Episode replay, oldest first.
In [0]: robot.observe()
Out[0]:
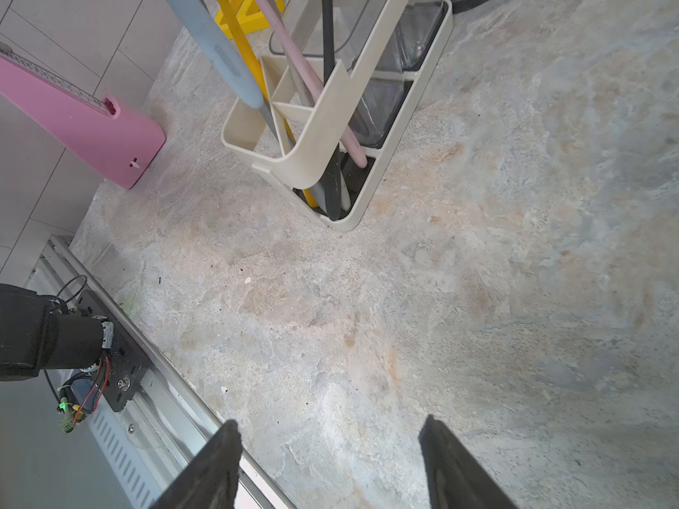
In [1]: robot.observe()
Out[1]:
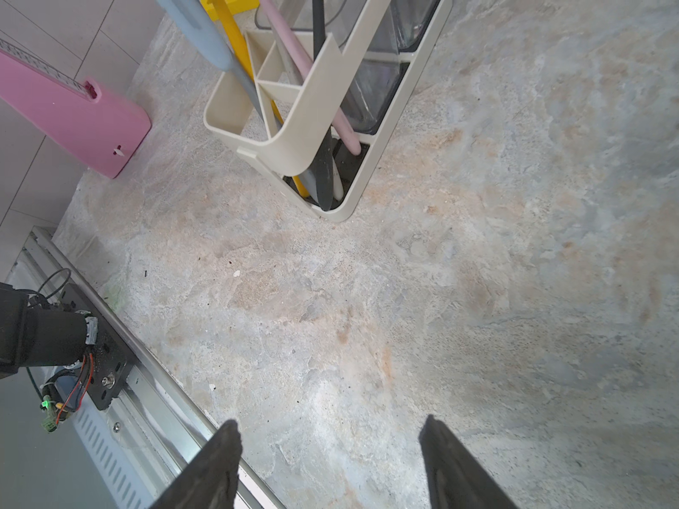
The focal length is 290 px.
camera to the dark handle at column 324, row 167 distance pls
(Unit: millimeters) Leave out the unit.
227

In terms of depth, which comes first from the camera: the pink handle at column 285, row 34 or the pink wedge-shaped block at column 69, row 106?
pink handle

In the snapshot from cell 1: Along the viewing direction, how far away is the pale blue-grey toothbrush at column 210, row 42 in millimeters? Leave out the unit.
181

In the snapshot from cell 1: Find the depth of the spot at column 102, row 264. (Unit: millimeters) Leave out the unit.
420

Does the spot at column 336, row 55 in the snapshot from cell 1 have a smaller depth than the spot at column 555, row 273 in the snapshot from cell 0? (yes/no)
yes

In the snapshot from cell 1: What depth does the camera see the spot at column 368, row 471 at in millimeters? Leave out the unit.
211

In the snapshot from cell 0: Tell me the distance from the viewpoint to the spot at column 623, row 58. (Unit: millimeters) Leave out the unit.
234

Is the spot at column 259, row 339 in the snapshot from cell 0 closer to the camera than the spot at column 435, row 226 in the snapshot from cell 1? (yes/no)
no

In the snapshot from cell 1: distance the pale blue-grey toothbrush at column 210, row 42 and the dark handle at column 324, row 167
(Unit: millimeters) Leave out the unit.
101

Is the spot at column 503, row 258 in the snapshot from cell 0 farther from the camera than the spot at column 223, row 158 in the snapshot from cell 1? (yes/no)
no

